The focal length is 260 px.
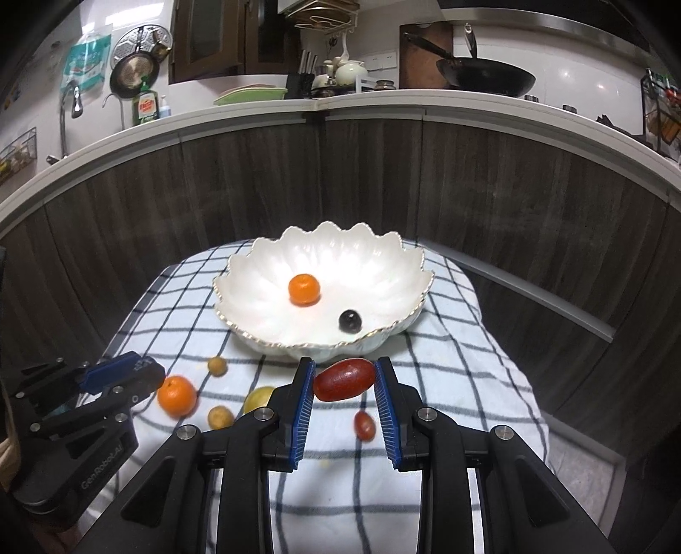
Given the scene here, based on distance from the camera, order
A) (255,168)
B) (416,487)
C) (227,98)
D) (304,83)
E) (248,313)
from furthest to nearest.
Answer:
1. (304,83)
2. (227,98)
3. (255,168)
4. (248,313)
5. (416,487)

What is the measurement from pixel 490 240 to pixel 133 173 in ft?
2.82

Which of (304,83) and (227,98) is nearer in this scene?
(227,98)

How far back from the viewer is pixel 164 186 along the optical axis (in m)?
0.50

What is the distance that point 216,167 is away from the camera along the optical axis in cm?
58.1

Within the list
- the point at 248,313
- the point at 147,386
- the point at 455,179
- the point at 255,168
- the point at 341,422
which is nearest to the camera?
the point at 147,386

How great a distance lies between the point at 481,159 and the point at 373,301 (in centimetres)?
39.6

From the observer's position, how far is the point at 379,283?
0.40 meters

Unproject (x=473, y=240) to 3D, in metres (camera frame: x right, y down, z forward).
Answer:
(0.305, -0.126, 0.560)

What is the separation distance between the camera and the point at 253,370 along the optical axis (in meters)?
0.28

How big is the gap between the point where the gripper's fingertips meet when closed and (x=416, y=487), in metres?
0.14

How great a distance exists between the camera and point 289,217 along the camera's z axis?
0.83m

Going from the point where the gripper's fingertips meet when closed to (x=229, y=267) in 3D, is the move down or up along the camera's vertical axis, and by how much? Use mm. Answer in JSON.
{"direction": "up", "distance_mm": 74}

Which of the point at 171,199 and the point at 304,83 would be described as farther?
the point at 304,83

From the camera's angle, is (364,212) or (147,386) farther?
(364,212)

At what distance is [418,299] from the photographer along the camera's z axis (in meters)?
0.29

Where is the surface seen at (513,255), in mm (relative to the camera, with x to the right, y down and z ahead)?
(380, -87, 499)

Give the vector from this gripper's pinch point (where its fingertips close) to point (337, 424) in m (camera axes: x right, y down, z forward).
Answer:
(-0.007, 0.087, 0.098)

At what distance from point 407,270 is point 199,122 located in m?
0.60

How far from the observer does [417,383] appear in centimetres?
25.9

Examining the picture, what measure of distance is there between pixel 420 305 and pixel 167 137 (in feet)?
2.19

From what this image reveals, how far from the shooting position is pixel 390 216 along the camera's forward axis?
2.341 ft

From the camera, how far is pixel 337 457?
0.20 meters

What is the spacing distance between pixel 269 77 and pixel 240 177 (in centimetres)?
83.2

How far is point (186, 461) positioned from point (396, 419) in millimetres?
62

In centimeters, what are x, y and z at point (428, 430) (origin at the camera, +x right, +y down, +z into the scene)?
(2.5, 4.0, 6.7)

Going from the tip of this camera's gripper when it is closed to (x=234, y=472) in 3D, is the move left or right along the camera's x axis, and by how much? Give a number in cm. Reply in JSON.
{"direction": "left", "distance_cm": 2.8}
